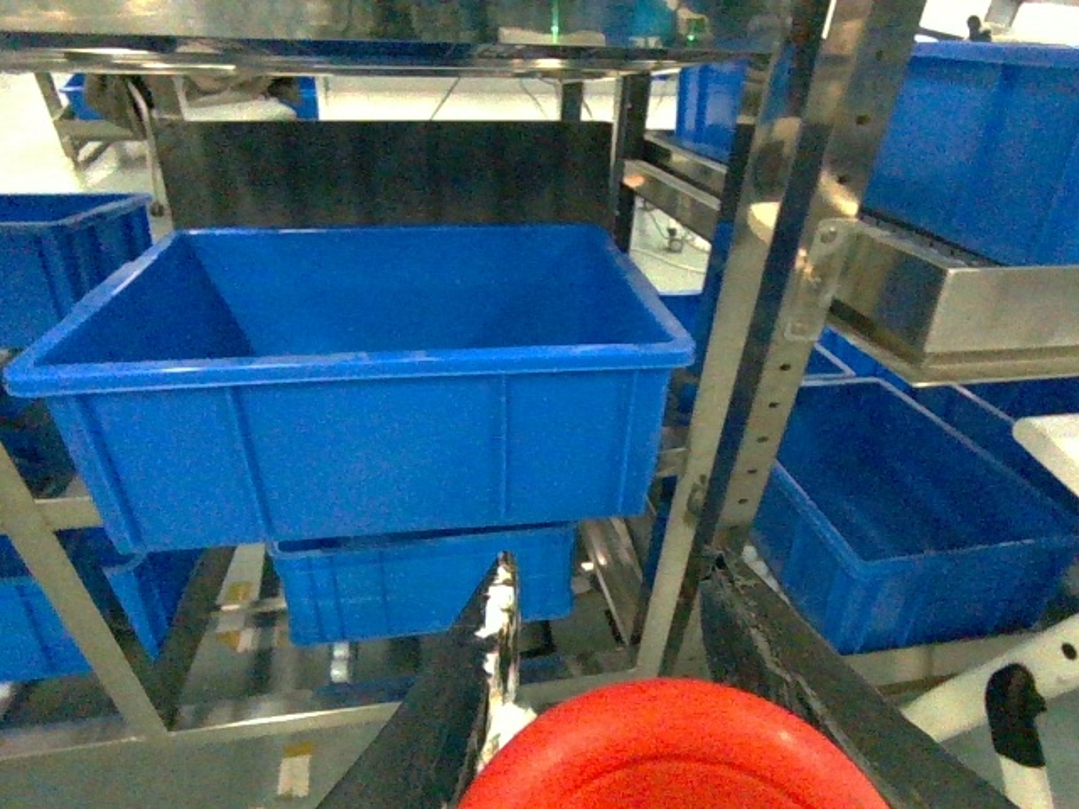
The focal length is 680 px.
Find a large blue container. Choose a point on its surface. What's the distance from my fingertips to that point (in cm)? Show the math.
Where the fingertips would meet: at (612, 571), depth ≈ 10.0 cm
Large blue container: at (363, 439), depth ≈ 49.4 cm
Forward = object depth - fingertip depth = 49.4 - 10.0 = 39.4 cm
Right of the fingertips ≈ -14.7 cm
Down from the fingertips ≈ -0.7 cm
Total distance = sqrt(forward^2 + right^2 + down^2) = sqrt(39.4^2 + (-14.7)^2 + (-0.7)^2) = 42.1 cm
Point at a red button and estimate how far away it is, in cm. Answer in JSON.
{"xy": [675, 755], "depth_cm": 6.6}
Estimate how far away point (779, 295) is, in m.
0.654
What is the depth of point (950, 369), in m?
0.574
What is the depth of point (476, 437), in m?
0.509
